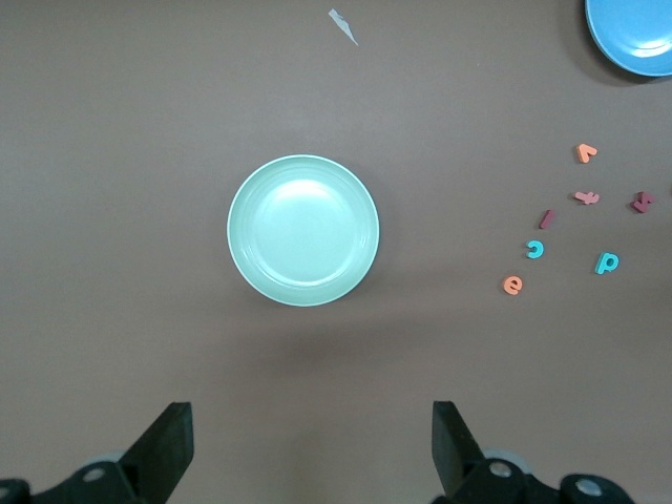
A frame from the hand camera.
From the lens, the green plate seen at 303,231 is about 548 mm away.
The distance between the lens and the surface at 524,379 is 595 mm.
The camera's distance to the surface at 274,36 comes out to 519 mm.
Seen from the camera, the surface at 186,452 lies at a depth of 145 mm.
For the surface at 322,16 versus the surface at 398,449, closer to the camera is the surface at 322,16.
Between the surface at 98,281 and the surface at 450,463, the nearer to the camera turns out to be the surface at 450,463.
